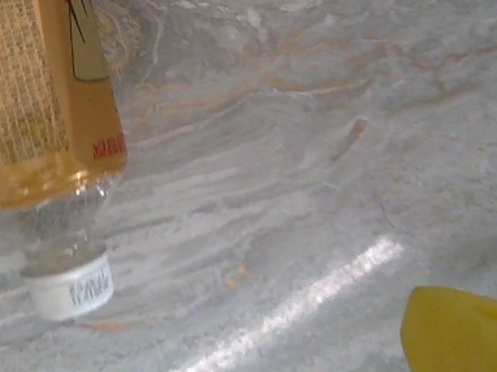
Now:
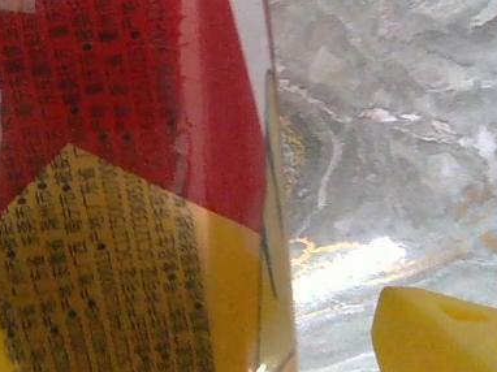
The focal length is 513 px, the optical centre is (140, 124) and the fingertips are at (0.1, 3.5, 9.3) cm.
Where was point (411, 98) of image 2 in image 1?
out of view
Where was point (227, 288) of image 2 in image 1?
[47, 16]
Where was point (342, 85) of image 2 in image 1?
out of view
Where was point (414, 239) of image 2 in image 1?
[218, 81]
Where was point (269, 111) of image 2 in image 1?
out of view
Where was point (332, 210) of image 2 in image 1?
[163, 64]
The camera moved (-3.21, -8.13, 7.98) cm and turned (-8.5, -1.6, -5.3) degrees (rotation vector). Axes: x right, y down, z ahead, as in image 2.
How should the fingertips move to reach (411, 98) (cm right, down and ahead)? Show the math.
Same point in image 1: out of view, so can't triangulate
Estimated depth ≈ 13.6 cm
Right of the camera = (x - centre x) * depth / focal length = (411 - 140) * 13.6 / 513 = 7.2 cm
Down from the camera = (y - centre y) * depth / focal length = (98 - 124) * 13.6 / 513 = -0.7 cm
From the fingertips = (right, down, depth) - fingertips = (7.2, -0.7, 13.6) - (0.1, 3.5, 9.3) = (7.1, -4.2, 4.3) cm
If I closed now, would that point be between the fingertips? no
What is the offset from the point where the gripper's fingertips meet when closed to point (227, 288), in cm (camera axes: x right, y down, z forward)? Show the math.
Same point in image 1: (47, 16)
Lens distortion: small
With the camera's turn undone = (47, 16) rotated by (8.5, 1.6, 5.3) degrees = (72, -74)
Shift in y = -74 - 288 = -362 px
Pixels from centre = -74 - 124 = -198 px
Depth = (focal length * move down - pixels from centre * move ahead) / shift = (513 * (-8.13) - (-198) * 7.98) / (-362) = (-4170.69 - (-1580.04)) / (-362) = -2590.65 / (-362) = 7.2 cm
Right of the camera = (x - centre x) * depth / focal length = (227 - 140) * 7.2 / 513 = 1.2 cm
Down from the camera = (y - centre y) * depth / focal length = (288 - 124) * 7.2 / 513 = 2.3 cm
From the fingertips = (right, down, depth) - fingertips = (1.2, 2.3, 7.2) - (0.1, 3.5, 9.3) = (1.1, -1.2, -2.1) cm
If I closed now, would that point be between the fingertips? no
